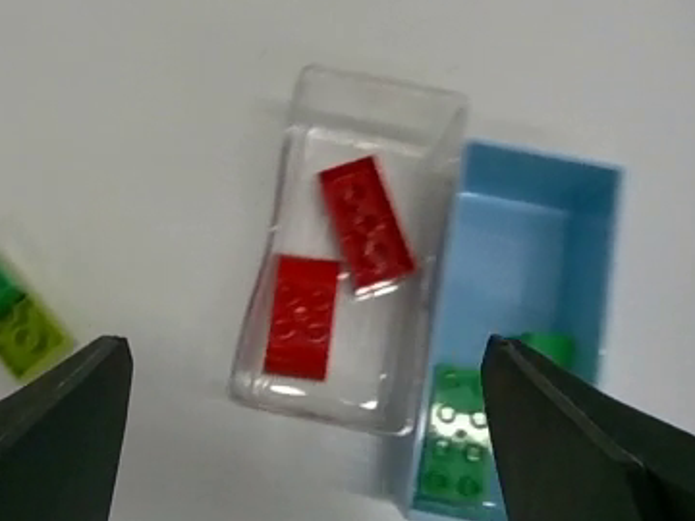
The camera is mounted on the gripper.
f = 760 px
light blue rectangular plastic bin pixel:
(537, 195)
distance between the spot at pixel (614, 475) and the spot at pixel (433, 508):
25 centimeters
the spot at pixel (435, 400) depth estimate:
38 centimeters
